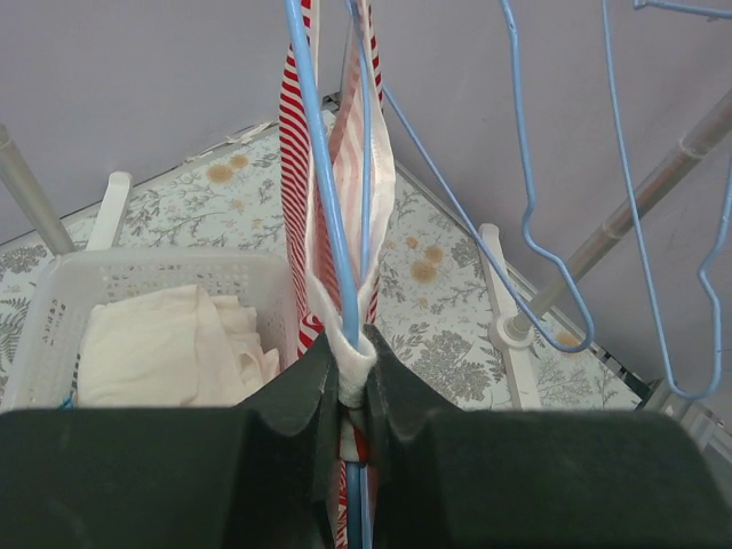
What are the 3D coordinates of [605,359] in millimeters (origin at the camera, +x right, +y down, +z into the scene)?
(377, 123, 675)

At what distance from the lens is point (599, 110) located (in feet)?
1.76

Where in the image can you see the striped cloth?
(295, 137)

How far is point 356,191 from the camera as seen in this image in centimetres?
14.9

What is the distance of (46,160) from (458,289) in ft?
1.93

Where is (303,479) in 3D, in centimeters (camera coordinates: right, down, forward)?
(-0.7, 2.7, 6.0)

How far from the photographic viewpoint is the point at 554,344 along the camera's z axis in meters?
0.64

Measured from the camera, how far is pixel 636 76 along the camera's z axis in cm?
49.1

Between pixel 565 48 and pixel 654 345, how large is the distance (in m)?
0.43

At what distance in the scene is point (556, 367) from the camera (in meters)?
0.64

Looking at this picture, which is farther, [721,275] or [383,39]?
[383,39]

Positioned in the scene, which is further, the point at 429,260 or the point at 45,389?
the point at 429,260

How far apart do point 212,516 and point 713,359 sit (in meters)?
0.75

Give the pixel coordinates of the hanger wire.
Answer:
(326, 176)

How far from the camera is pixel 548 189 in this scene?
642mm

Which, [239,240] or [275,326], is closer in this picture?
[275,326]

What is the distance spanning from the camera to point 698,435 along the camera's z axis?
61.4 cm

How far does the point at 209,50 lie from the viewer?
0.63m

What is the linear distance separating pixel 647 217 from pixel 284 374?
23.83 inches
